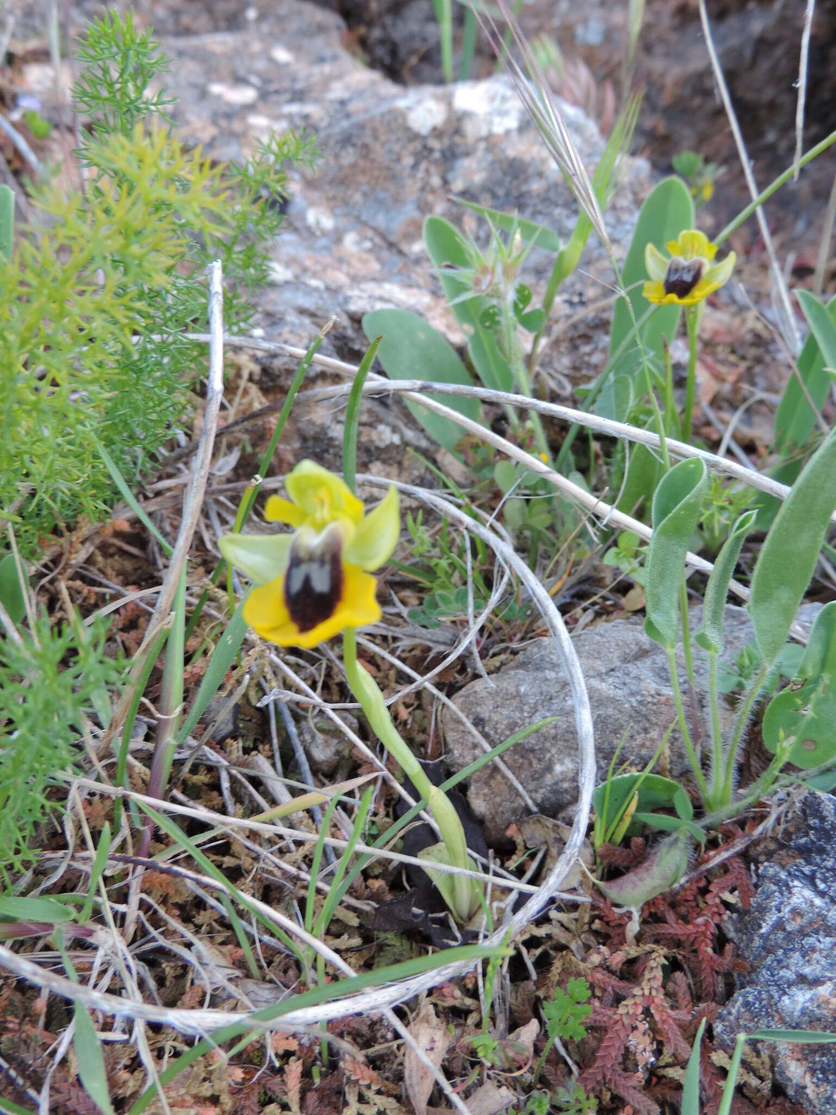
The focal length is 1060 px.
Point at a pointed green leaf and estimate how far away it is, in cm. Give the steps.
Pixel: (671, 545)
Opposite edges: (658, 641), (687, 460)
Size in pixels = sqrt((687 - 658)**2 + (641 - 460)**2) = 183 px
True size ~ 2.5 cm
Depth = focal length * true size / size in pixels = 1060 * 2.5 / 183 = 14.5 cm
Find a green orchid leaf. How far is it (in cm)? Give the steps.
Pixel: (664, 319)
Opposite edges: (613, 417), (674, 176)
Size in pixels = sqrt((674 - 613)**2 + (417 - 176)**2) = 249 px
True size ~ 4.9 cm
Depth = focal length * true size / size in pixels = 1060 * 4.9 / 249 = 20.9 cm
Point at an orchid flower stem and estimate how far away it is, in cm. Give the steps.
Pixel: (411, 771)
Opposite edges: (342, 637), (469, 916)
Size in pixels = sqrt((469 - 342)**2 + (916 - 637)**2) = 307 px
True size ~ 3.9 cm
Depth = focal length * true size / size in pixels = 1060 * 3.9 / 307 = 13.5 cm
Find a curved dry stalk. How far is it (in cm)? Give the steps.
Pixel: (487, 395)
Opposite edges: (192, 339), (833, 518)
Size in pixels = sqrt((833 - 192)**2 + (518 - 339)**2) = 666 px
True size ~ 10.7 cm
Depth = focal length * true size / size in pixels = 1060 * 10.7 / 666 = 17.0 cm
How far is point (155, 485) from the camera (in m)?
0.180
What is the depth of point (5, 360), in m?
0.125
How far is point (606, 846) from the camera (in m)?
0.151
